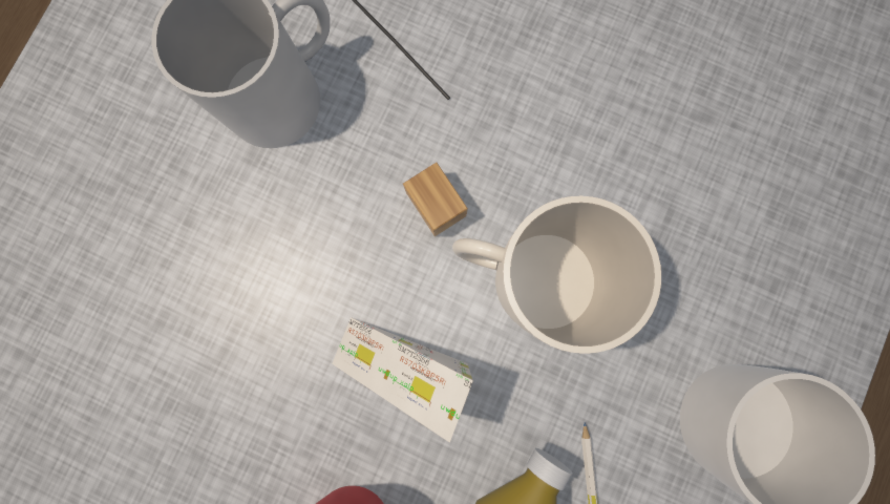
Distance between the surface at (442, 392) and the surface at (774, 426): 27.2 centimeters
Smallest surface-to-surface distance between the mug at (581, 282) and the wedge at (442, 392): 4.6 centimeters
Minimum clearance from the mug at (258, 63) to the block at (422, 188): 10.0 centimeters
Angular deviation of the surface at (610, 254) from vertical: 3 degrees
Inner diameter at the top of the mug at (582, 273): 8.6 centimeters
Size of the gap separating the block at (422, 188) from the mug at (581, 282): 2.2 centimeters
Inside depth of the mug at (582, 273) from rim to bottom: 10.2 centimeters
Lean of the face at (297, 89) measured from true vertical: 0 degrees
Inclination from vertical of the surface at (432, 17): 90 degrees
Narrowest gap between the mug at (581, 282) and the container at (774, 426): 9.3 centimeters
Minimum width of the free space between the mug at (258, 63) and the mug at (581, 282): 16.1 centimeters
